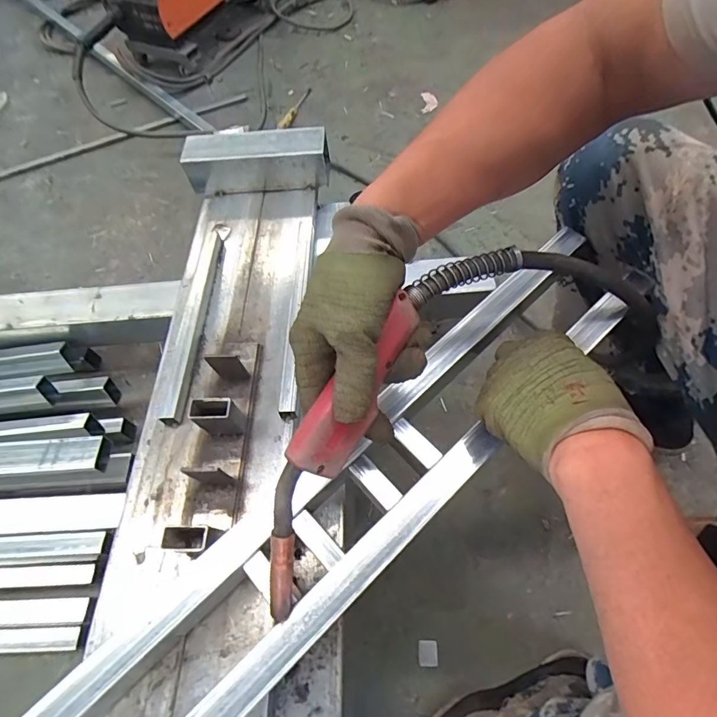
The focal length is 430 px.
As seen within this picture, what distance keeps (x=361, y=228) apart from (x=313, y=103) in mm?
1110

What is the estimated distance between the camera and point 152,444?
0.467 metres

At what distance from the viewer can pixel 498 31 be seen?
1367mm

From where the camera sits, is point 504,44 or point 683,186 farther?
point 504,44

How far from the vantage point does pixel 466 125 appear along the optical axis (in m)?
0.302

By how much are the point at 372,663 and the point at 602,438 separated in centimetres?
51.2

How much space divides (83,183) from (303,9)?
3.069 ft

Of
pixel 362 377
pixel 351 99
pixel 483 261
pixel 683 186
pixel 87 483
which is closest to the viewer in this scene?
pixel 362 377

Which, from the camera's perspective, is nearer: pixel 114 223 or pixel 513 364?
pixel 513 364

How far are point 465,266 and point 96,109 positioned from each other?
1282 mm

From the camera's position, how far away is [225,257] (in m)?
0.588

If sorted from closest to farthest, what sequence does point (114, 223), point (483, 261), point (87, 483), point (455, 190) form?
1. point (455, 190)
2. point (483, 261)
3. point (87, 483)
4. point (114, 223)

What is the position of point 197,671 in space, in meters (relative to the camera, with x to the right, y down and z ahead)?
(-0.135, 0.264, 0.363)

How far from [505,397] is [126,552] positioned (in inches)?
15.30

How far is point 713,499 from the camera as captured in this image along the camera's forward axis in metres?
0.680

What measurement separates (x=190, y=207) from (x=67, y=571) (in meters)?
0.806

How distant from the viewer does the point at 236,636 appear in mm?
372

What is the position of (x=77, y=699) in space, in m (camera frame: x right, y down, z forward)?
(-0.205, 0.249, 0.314)

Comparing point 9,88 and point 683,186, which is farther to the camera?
point 9,88

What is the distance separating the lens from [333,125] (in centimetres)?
116.4

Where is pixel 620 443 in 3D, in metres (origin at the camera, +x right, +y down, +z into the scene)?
(0.167, 0.054, 0.274)

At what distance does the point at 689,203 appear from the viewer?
0.409 meters

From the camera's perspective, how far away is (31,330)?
2.387 feet
